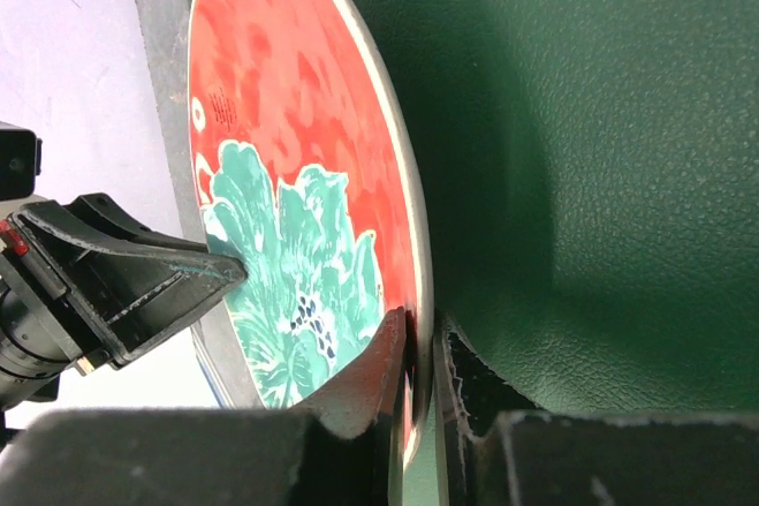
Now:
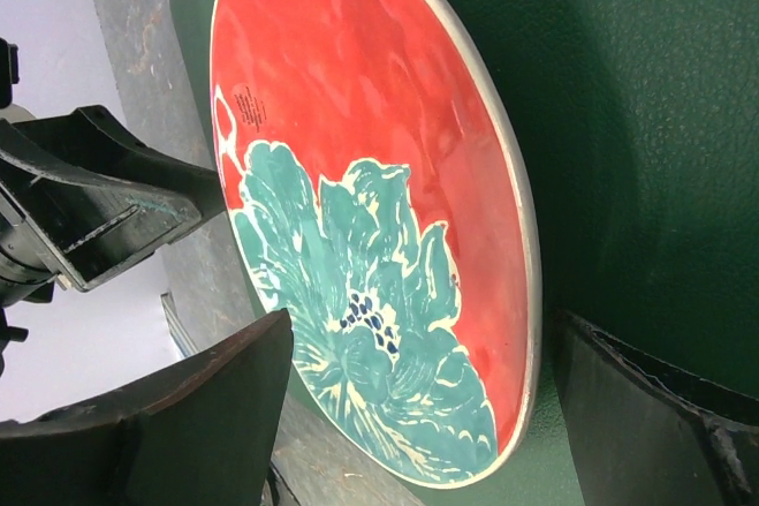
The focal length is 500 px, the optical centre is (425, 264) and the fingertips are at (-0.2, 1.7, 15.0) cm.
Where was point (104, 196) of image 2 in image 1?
[149, 265]
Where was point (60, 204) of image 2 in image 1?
[103, 277]
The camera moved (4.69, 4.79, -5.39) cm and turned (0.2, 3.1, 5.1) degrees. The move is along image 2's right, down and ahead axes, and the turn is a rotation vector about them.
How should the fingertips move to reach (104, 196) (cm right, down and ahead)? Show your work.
In image 1: (149, 265)
Lens distortion: small
Corrected for the turn = (149, 265) rotated by (-0.2, -3.1, -5.1) degrees = (114, 293)
Shift in y = 293 - 196 = 97 px
Pixels from centre = 293 - 264 = 29 px
Depth = (focal length × move down - pixels from centre × move ahead) / shift = (500 × 4.79 - 29 × (-5.39)) / 97 = (2395 - (-156.31)) / 97 = 2551.31 / 97 = 26.3 cm
Right of the camera ≈ -17.1 cm
Down from the camera ≈ -3.6 cm
From the fingertips = (right, down, depth) - fingertips = (-17.1, -3.6, 26.3) - (-0.2, 1.7, 15.0) = (-16.9, -5.3, 11.3) cm
Between the fingers? no
